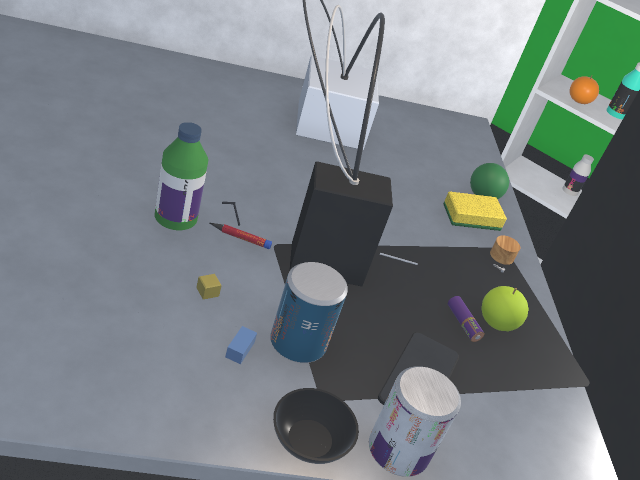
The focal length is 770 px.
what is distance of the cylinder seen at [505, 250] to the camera ~120.6 cm.
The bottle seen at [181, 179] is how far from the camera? ~103.7 cm.
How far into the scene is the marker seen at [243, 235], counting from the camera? ~110.4 cm.
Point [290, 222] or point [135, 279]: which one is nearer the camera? Point [135, 279].
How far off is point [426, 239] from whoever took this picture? ~122.3 cm.
